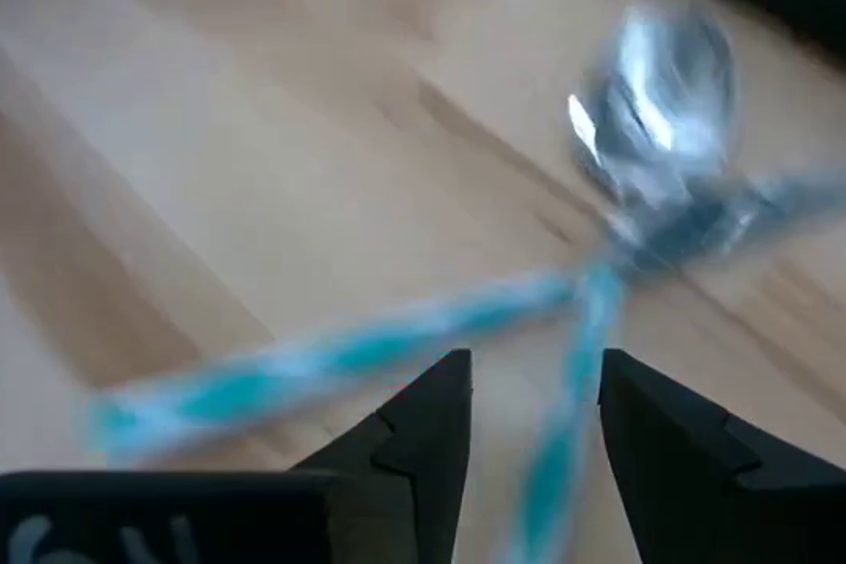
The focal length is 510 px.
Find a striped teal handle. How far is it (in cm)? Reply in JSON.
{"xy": [174, 409], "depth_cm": 12.2}
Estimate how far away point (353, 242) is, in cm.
14.7
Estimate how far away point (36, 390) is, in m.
0.135
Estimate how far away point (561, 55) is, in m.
0.169
